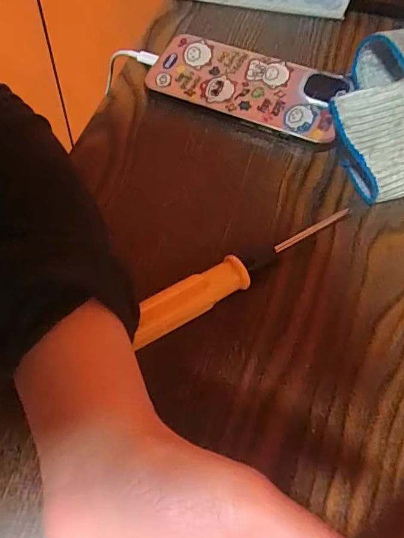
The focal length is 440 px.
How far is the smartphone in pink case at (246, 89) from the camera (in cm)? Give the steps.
Edges: (147, 71), (333, 125)
Real size: about 14.2 cm
Apparent size = sqrt((333 - 147)^2 + (125 - 71)^2) = 194 px
Distance = focal length * real size / apparent size = 440 * 14.2 / 194 = 32.2 cm
